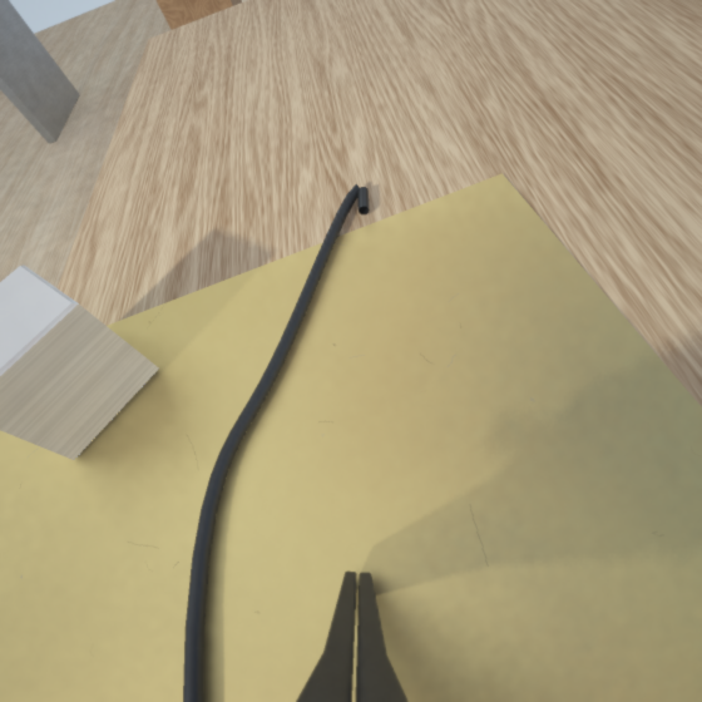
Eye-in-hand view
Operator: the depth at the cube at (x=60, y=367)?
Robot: Roughly 7.1 in from the viewpoint.
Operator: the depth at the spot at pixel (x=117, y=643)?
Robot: Roughly 6.1 in from the viewpoint.
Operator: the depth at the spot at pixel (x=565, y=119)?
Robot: Roughly 9.8 in from the viewpoint.
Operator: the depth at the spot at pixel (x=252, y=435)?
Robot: Roughly 7.4 in from the viewpoint.
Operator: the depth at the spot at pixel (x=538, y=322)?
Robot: Roughly 7.1 in from the viewpoint.
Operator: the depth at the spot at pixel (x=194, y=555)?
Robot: Roughly 6.2 in from the viewpoint.
